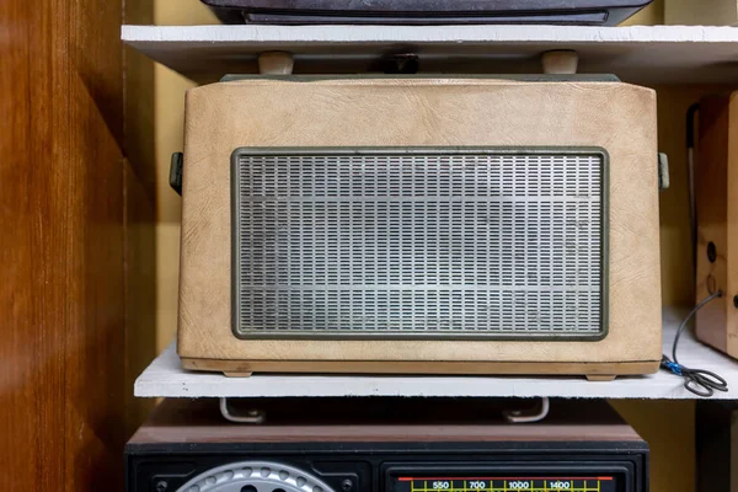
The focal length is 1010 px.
Question: If I'm looking through this camera, how far away is the metal speaker grille at (x=421, y=245)? Give it in cm.
Answer: 58.7 centimetres

Question: Depth to the vintage radio at (x=421, y=226), please. Give it in cm.
Answer: 58.6 centimetres

Question: How far is the spot at (x=459, y=0) from me, looking through this camera? Give it in cm.
Answer: 59.8 centimetres

Question: Checking: how far is the spot at (x=442, y=111) from my camera right now? Give it in cm.
Answer: 58.2 centimetres

Question: Where along the depth axis is the spot at (x=423, y=30), counting from the camera? Give it in cm.
Answer: 59.6 centimetres

Question: how far is the vintage radio at (x=421, y=226) from the metal speaker grille at (x=421, y=245) in real life
Give it in cm.
Answer: 1.1 centimetres

